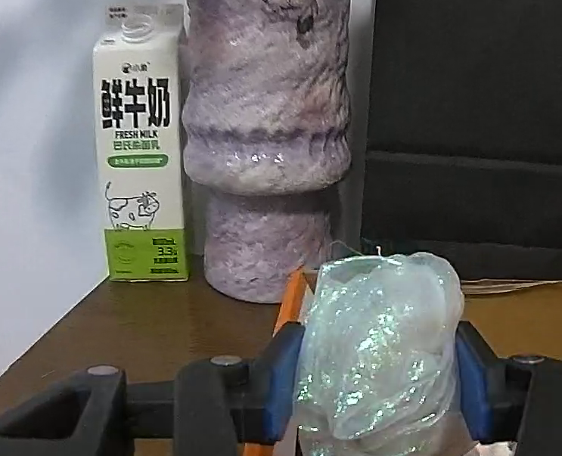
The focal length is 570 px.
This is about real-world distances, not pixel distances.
Operator: Tell me the distance between point (559, 393) and point (126, 180). Tell me briefly.
Robot: Around 0.426m.
Operator: What's the depth of point (559, 393) in this frame? Answer in a sentence.
Robot: The camera is 0.084m from point (559, 393).
Operator: As seen in the photo, which lies farther from the camera: point (214, 327) or point (371, 319)? Answer in a sentence.
Robot: Point (214, 327) is further.
Operator: Straight-line distance, point (371, 319) to point (138, 280)? Answer in a sentence.
Robot: My estimate is 0.387m.
Operator: Tell me the distance from the viewpoint to point (138, 280). Tell me briefly.
Robot: Approximately 0.495m.
Operator: please estimate depth for point (126, 180)
Tell me briefly.
Robot: 0.465m, roughly.
